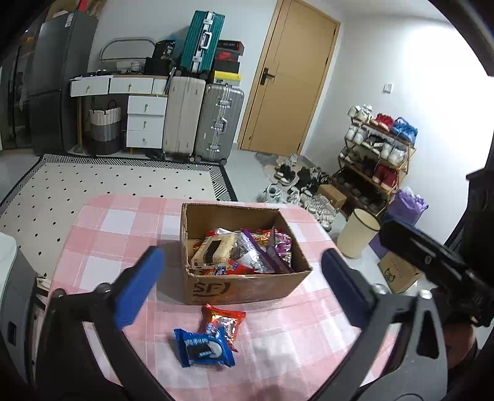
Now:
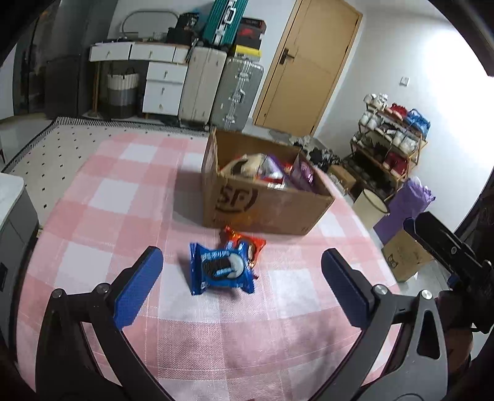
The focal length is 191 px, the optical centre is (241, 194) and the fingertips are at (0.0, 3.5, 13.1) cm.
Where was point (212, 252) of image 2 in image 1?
[193, 339]
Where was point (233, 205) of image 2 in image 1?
[209, 292]
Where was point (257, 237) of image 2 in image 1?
[236, 311]
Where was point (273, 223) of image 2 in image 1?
[251, 297]
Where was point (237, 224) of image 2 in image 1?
[217, 301]
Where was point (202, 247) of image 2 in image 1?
[185, 331]
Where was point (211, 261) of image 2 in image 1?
[194, 346]
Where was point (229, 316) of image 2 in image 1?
[216, 381]
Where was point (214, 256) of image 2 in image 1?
[195, 342]
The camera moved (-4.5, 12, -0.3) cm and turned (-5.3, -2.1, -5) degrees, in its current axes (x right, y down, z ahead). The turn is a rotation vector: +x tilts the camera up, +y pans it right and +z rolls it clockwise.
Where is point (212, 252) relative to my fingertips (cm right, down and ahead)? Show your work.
Match in image 1: (193, 339)
Lens distortion: too large to triangulate
Depth ≈ 25.8 cm
Right of the camera ≈ -4.1 cm
Down from the camera ≈ 8.2 cm
Offset = (right, down, depth) − fingertips = (-4.1, 8.2, 25.8) − (0.0, 3.5, 13.1) = (-4.1, 4.7, 12.7) cm
Between the fingers? no
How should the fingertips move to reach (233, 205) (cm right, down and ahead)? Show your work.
Match in image 1: (209, 292)
Lens distortion: too large to triangulate
Depth ≈ 32.0 cm
Right of the camera = (x − centre x) × depth / focal length = (233 − 241) × 32.0 / 191 = -1.3 cm
Down from the camera = (y − centre y) × depth / focal length = (205 − 194) × 32.0 / 191 = 1.8 cm
Offset = (right, down, depth) − fingertips = (-1.3, 1.8, 32.0) − (0.0, 3.5, 13.1) = (-1.3, -1.7, 18.9) cm
Between the fingers? no
